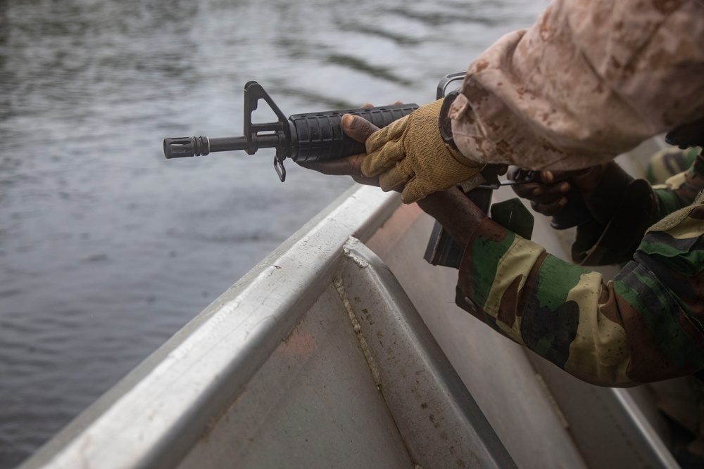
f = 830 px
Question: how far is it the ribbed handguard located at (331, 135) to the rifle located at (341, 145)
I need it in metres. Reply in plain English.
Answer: Approximately 0.021 meters.

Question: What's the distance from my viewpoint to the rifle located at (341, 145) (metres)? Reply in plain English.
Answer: Estimated at 1.112 meters.

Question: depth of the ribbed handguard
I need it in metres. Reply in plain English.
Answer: Close to 1.104 meters.

